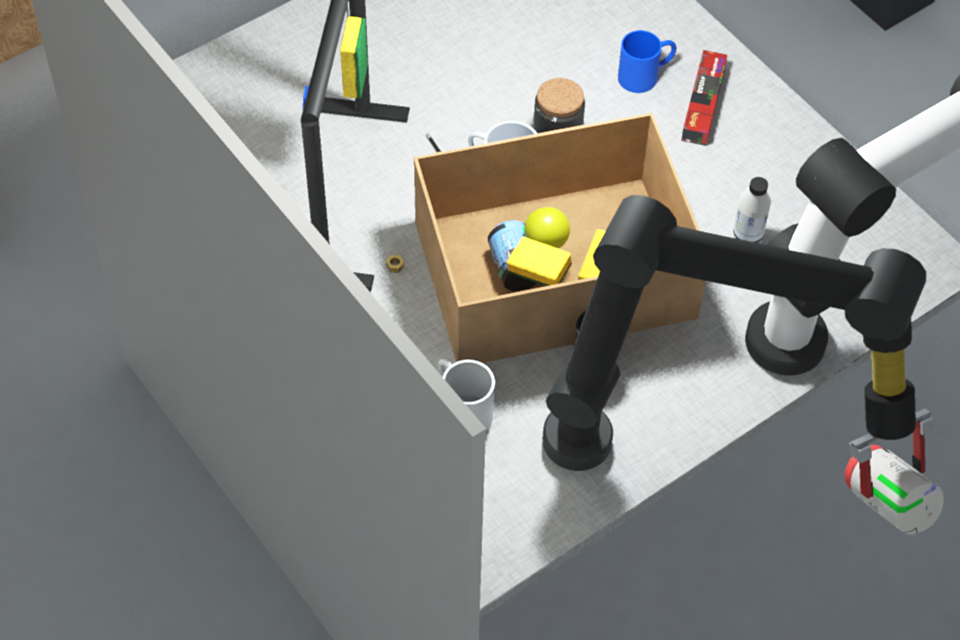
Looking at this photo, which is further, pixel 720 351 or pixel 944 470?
pixel 944 470

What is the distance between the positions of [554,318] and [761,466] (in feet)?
3.369

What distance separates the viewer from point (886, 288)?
7.736 ft

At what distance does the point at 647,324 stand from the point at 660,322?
0.022 m

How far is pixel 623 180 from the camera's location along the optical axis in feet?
10.282

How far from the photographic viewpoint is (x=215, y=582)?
11.761ft

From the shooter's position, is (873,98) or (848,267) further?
(873,98)

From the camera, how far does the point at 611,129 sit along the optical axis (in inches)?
118.58

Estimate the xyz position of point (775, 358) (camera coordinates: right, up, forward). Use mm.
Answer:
(465, -61, 2904)

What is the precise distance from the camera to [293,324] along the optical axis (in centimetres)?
265.3

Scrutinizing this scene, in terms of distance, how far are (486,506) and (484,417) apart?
13.7 cm

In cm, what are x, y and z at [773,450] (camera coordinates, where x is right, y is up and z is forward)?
(59.9, -26.6, 377.2)

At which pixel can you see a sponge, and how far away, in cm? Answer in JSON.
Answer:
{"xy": [353, 57], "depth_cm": 289.8}

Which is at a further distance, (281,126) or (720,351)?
(281,126)

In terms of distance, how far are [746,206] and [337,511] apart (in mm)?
826

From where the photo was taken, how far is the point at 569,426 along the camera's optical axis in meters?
2.765

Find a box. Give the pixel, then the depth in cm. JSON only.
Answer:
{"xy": [704, 98], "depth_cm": 320.6}

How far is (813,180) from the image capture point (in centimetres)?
265.0

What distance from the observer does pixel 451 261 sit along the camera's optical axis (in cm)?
304.1
